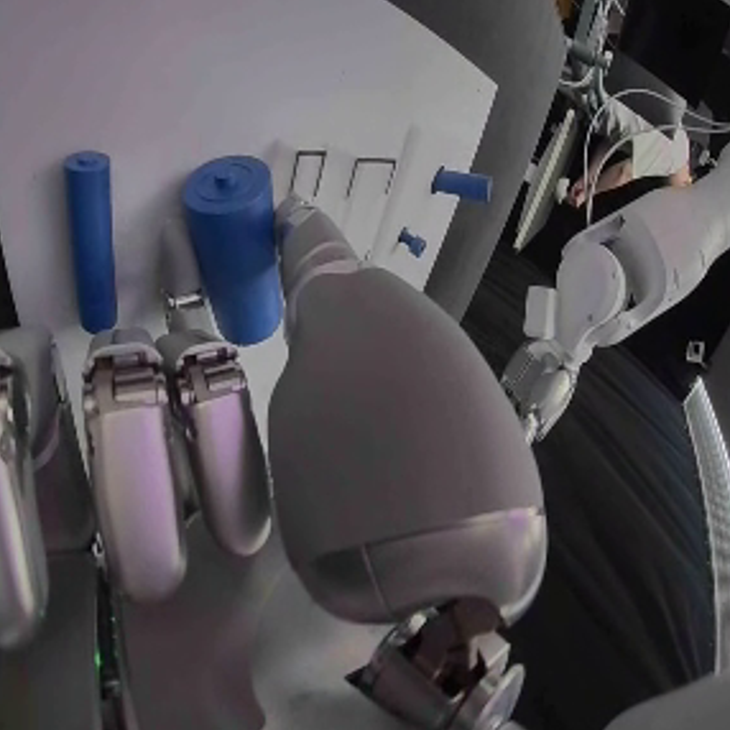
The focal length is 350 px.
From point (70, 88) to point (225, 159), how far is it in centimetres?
6.2

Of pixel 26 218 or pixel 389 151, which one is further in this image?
pixel 389 151

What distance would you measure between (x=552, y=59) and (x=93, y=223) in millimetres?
674

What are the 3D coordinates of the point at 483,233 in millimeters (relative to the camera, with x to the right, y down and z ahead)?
(215, -177, 577)

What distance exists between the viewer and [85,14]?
50mm

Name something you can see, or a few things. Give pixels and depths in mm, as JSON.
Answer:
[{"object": "blue cylinder", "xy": [230, 248], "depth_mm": 110}]

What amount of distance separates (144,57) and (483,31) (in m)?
0.28

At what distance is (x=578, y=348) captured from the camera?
1.169 ft

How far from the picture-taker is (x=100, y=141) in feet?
0.24

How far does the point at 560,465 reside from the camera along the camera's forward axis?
1315 millimetres

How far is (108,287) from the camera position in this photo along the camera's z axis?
0.310 ft

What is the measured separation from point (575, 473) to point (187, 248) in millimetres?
1582

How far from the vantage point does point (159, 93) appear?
8.1 cm

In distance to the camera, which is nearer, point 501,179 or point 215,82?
point 215,82

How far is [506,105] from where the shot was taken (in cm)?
36.8

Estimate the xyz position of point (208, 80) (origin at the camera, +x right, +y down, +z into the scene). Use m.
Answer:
(-0.052, -0.079, 0.092)

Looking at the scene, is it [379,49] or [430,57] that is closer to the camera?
[379,49]

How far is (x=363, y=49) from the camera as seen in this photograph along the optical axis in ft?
0.46
